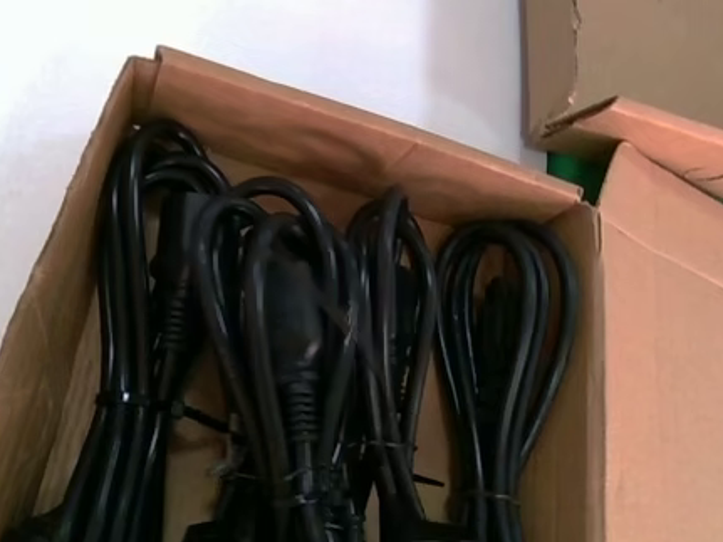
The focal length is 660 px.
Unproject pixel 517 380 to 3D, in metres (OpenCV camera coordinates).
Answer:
(0.058, 0.041, 0.250)

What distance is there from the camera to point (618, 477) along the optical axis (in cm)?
24.4

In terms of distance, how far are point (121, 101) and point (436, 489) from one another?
0.188 m

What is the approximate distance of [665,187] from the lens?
0.323 metres

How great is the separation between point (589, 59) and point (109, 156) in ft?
0.857

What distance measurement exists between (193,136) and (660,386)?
214mm

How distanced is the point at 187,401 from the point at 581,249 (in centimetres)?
16.5

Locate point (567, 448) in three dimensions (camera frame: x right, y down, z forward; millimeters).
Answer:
(76, 66, 248)

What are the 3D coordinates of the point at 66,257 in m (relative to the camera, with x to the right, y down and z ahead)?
(-0.092, -0.004, 0.199)

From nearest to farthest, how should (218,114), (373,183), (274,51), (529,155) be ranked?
(218,114), (373,183), (274,51), (529,155)

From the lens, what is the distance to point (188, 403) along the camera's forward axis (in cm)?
23.4

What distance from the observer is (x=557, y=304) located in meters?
0.266

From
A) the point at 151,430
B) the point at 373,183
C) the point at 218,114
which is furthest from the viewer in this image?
the point at 373,183

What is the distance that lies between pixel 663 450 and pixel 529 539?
0.221 ft

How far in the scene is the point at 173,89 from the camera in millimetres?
231

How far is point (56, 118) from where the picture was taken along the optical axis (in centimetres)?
25.0

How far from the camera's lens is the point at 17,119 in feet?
0.799

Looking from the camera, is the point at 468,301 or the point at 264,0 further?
the point at 264,0

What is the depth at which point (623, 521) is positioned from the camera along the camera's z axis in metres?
0.241

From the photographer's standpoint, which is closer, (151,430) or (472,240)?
(151,430)

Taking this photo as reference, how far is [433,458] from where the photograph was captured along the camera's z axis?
26.8cm

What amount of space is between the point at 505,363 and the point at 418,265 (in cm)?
5.5
